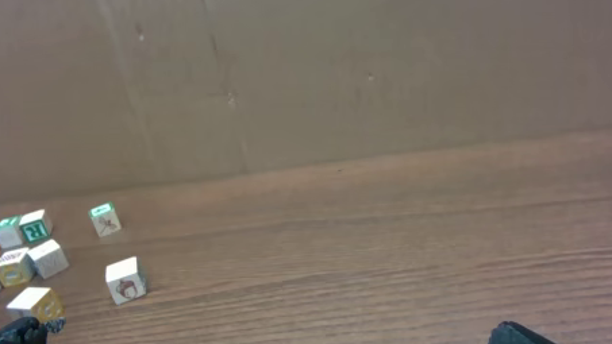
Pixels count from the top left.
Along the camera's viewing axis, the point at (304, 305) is 36.9 cm out.
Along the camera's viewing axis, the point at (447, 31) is 54.7 cm out.
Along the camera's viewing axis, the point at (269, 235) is 48.0 cm out.
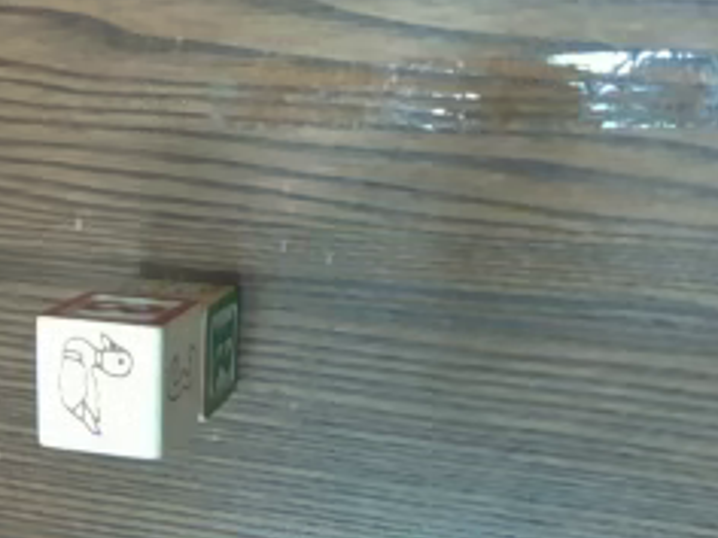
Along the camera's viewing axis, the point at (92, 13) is 26.5 cm out.
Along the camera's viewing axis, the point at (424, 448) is 26.9 cm out.
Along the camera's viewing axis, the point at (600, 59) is 24.6 cm out.
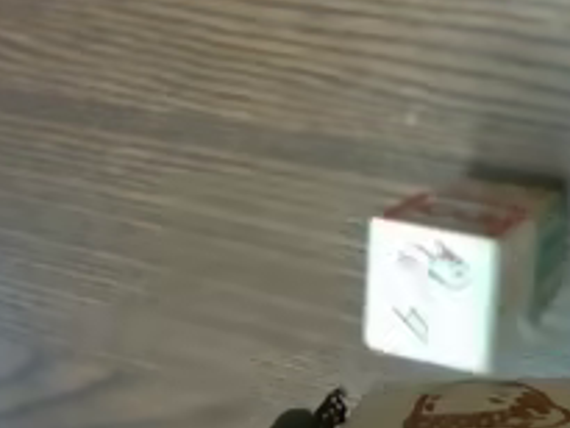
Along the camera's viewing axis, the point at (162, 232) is 31.1 cm out.
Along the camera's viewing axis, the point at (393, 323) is 20.7 cm out.
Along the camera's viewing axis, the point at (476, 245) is 19.1 cm out.
